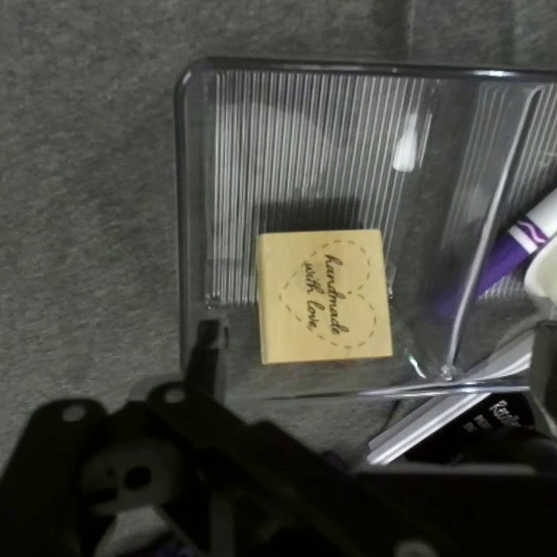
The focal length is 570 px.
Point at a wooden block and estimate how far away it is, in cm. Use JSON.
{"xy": [321, 268], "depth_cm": 23.0}
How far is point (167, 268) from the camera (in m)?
0.246
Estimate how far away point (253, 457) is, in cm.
9.0
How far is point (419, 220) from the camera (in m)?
0.254
